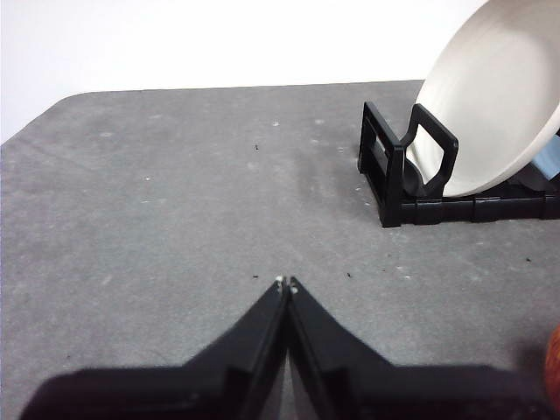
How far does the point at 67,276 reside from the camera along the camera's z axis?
31.6cm

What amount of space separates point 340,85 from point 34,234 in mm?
561

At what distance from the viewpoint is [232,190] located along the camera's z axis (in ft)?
1.39

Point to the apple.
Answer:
(553, 371)

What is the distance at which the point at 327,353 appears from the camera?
0.08 m

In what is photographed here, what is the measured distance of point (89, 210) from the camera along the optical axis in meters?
0.40

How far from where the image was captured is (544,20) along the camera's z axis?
0.34 metres

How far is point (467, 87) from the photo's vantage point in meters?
0.41

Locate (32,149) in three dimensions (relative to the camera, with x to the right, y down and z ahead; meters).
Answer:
(-0.334, -0.081, 0.526)

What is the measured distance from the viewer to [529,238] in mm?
346

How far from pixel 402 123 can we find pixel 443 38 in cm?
27.1

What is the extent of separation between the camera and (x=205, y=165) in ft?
1.56

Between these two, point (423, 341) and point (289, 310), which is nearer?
point (289, 310)

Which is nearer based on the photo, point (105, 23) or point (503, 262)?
point (503, 262)

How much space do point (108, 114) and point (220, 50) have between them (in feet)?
0.75

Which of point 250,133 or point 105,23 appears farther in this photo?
point 105,23

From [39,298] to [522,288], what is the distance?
35.8 centimetres

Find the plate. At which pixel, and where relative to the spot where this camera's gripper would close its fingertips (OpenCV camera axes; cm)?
(495, 113), offset (19.2, -11.6, 23.4)

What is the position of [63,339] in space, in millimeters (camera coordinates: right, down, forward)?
(-148, 86, 265)
